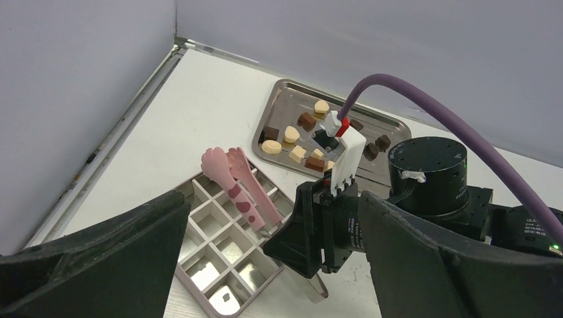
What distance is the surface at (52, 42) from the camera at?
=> The surface at (52, 42) sits about 0.354 m away.
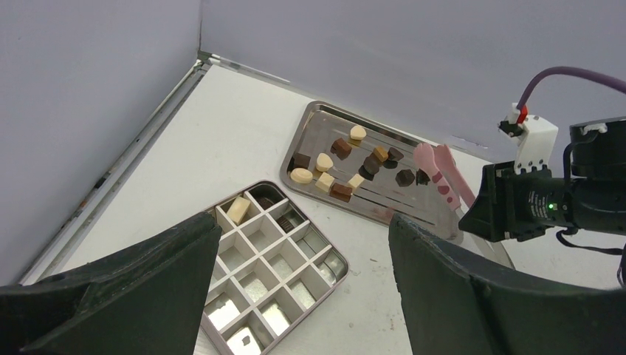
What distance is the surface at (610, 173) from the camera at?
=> The surface at (610, 173) sits about 0.296 m away.
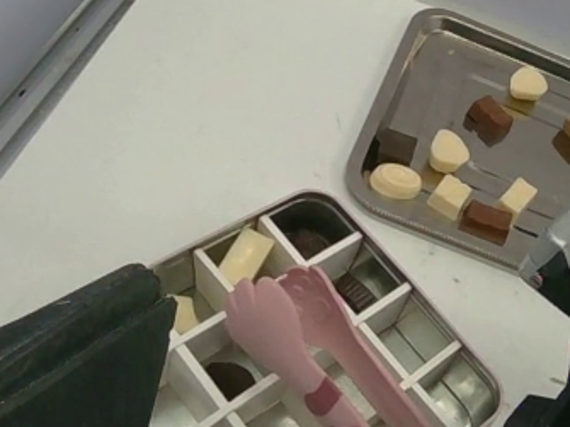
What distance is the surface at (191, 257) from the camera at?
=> The surface at (191, 257) sits about 0.438 m away.
